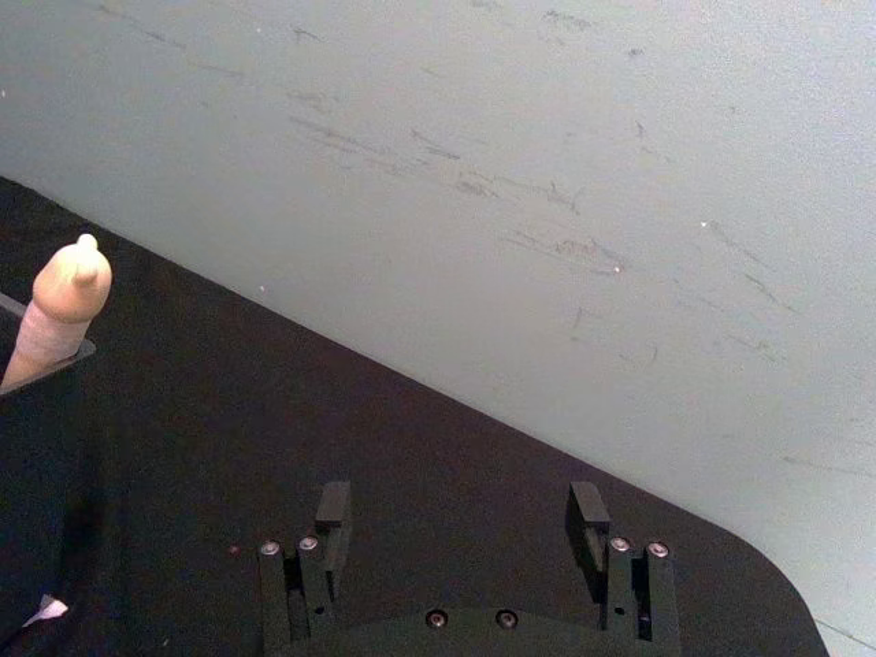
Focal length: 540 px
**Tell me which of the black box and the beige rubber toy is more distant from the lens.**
the black box

